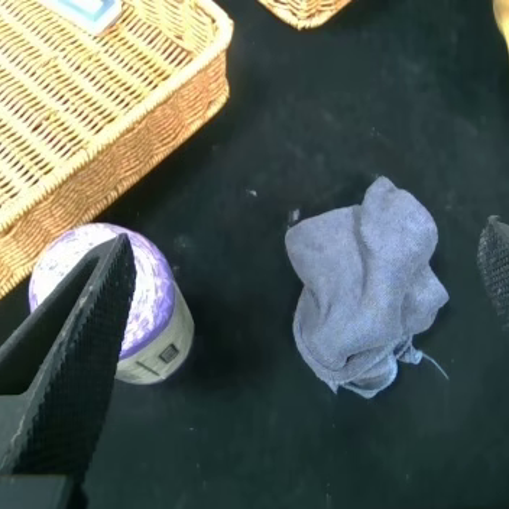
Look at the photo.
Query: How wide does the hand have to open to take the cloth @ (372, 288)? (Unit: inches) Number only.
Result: 4
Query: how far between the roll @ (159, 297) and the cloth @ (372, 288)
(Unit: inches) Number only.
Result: 5
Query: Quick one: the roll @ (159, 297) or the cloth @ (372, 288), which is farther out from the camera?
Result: cloth
